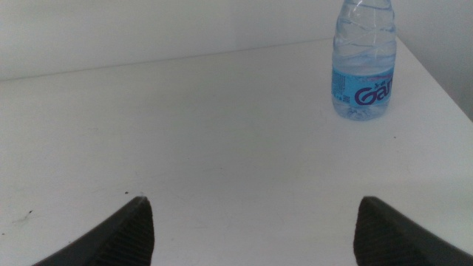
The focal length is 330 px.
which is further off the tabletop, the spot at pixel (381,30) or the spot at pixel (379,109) the spot at pixel (381,30)
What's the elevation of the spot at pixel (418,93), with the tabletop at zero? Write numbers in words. zero inches
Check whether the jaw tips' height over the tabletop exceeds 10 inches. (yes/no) no
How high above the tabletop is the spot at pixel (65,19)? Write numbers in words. three inches
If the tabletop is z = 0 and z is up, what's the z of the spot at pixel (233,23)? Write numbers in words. two inches
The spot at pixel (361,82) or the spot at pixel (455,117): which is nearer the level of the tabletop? the spot at pixel (455,117)
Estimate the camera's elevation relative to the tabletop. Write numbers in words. ten inches
